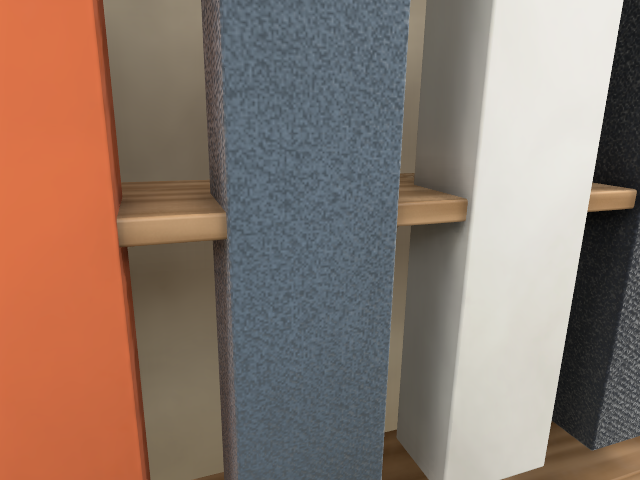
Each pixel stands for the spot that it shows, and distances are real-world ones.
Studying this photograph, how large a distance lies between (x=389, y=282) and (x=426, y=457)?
1.029 ft

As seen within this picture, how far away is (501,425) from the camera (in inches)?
24.62

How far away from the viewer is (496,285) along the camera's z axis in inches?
21.96

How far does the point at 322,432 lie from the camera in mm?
522

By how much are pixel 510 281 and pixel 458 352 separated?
109mm

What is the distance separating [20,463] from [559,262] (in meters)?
0.627

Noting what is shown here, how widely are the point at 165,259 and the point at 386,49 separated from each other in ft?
2.252

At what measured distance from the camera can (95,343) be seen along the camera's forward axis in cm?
40.9

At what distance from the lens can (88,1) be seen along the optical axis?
34.4 centimetres

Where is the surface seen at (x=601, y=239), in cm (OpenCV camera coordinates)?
(41.3, -0.1, 67.1)

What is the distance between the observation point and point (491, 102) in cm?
49.0

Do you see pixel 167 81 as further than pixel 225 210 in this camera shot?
Yes

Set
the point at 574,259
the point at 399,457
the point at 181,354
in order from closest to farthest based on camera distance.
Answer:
the point at 574,259
the point at 399,457
the point at 181,354

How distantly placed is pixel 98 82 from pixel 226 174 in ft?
0.404

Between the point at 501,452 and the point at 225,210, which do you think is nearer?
the point at 225,210

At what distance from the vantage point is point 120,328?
413 mm

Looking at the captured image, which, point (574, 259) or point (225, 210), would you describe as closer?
point (225, 210)

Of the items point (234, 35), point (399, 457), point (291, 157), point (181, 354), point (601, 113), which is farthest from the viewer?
point (181, 354)

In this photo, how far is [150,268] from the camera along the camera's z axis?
3.117 ft

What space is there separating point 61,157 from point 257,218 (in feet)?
0.551

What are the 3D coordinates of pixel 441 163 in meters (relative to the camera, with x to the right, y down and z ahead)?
(0.150, -0.095, 0.566)

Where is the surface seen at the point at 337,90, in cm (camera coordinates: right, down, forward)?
(1.6, -14.0, 42.8)

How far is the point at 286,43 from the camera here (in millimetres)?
401
